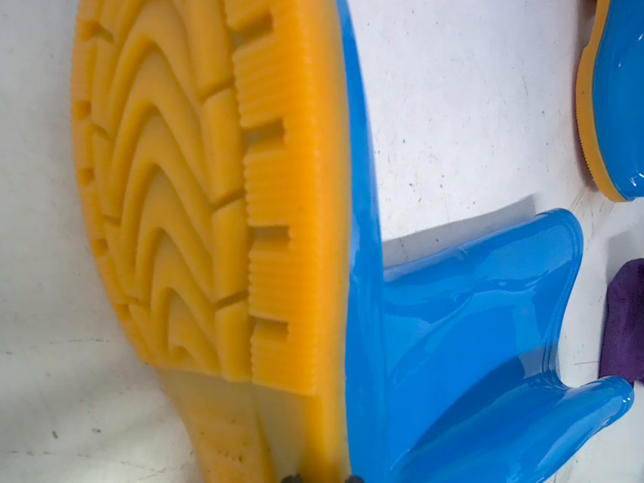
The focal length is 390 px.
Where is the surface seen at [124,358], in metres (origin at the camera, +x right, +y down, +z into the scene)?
(-0.062, 0.035, 0.117)

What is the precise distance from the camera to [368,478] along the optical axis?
130 mm

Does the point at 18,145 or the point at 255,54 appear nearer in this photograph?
the point at 255,54

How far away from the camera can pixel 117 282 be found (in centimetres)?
10.3

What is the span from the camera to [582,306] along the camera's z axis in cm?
32.2

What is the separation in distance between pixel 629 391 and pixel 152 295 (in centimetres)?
28.5

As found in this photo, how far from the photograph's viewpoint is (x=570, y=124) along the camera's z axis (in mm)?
325

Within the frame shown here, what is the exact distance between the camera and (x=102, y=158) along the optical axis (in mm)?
93

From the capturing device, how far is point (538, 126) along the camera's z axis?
291mm

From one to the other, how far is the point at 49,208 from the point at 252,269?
77mm

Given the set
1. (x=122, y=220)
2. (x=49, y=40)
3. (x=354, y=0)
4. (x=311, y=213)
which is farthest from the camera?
(x=354, y=0)

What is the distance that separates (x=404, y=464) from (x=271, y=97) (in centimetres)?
17.0

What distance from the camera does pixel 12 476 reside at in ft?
0.32

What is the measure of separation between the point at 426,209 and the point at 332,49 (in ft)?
0.50

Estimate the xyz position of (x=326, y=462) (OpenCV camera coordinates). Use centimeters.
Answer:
(0.1, 4.3, 7.6)

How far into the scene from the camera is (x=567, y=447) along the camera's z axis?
20.2cm

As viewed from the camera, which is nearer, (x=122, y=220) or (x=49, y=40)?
(x=122, y=220)

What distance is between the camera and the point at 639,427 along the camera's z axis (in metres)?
0.39

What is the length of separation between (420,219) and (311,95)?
0.500 feet

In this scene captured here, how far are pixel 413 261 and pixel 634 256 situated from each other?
0.34 meters

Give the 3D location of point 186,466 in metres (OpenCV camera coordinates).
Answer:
(-0.047, 0.072, 0.126)

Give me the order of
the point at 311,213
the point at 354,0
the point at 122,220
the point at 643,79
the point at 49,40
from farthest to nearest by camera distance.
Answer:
the point at 643,79, the point at 354,0, the point at 49,40, the point at 122,220, the point at 311,213

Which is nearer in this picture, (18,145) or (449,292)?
(18,145)
